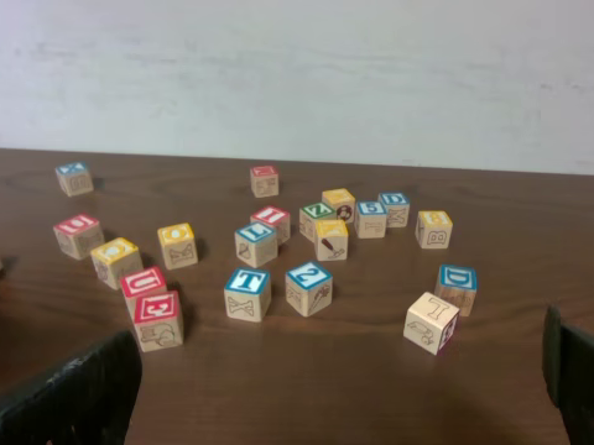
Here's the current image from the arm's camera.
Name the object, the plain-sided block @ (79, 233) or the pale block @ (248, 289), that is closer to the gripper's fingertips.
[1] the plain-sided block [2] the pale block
[2] the pale block
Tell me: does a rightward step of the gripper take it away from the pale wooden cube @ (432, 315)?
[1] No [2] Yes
[1] No
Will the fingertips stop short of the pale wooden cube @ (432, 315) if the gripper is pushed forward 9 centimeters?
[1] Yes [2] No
[1] Yes
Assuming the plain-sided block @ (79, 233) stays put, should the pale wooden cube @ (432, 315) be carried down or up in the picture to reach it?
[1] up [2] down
[1] up
